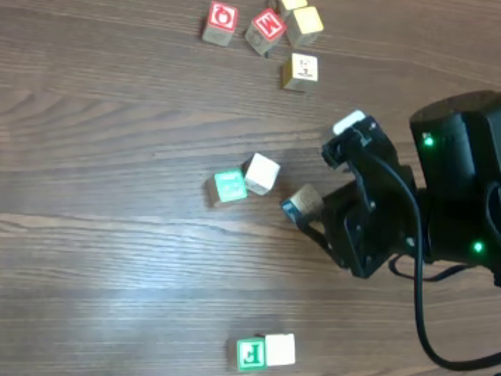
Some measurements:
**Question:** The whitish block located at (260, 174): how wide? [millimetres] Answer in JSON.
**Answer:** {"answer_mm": 35}

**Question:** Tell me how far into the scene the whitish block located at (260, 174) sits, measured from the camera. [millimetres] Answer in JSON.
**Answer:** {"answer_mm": 474}

